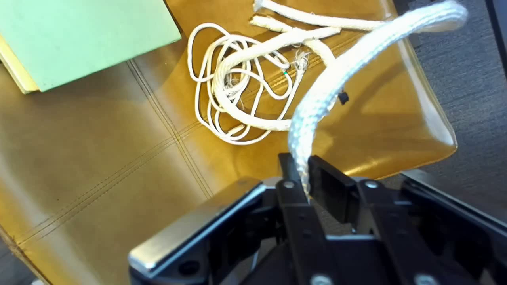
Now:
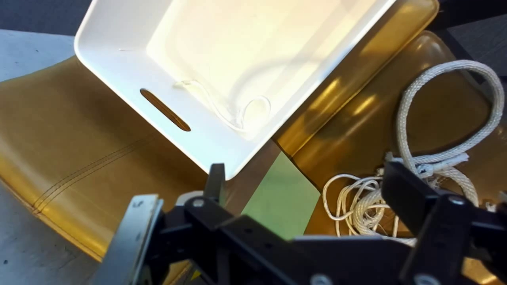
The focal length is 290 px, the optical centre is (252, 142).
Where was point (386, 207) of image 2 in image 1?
[252, 76]
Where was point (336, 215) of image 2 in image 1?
[198, 76]
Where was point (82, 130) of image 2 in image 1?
out of view
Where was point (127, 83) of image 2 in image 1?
out of view
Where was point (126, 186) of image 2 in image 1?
out of view
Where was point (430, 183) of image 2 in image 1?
[299, 56]
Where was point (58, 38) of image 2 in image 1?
out of view
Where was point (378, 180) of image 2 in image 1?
[248, 42]
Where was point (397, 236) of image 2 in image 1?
[255, 114]
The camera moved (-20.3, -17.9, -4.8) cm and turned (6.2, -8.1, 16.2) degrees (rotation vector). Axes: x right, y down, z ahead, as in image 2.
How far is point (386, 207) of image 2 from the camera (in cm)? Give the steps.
Match in image 1: (252, 76)
Lens distortion: small
Corrected for the turn = (252, 76) rotated by (-6.2, 8.1, -16.2) degrees = (278, 105)
Shift in x = 278 - 386 = -108 px
Pixels from centre = 278 - 252 = 26 px
Depth = (focal length · move right - pixels from centre · move ahead) / shift = (290 · (-20.3) - 26 · (-4.8)) / (-108) = (-5887 - (-124.8)) / (-108) = -5762.2 / (-108) = 53.4 cm
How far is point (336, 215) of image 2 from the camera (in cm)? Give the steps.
Match in image 1: (198, 76)
Lens distortion: small
Corrected for the turn = (198, 76) rotated by (-6.2, 8.1, -16.2) degrees = (228, 120)
Shift in x = 228 - 336 = -108 px
Pixels from centre = 228 - 252 = -24 px
Depth = (focal length · move right - pixels from centre · move ahead) / shift = (290 · (-20.3) - (-24) · (-4.8)) / (-108) = (-5887 - 115.2) / (-108) = -6002.2 / (-108) = 55.6 cm
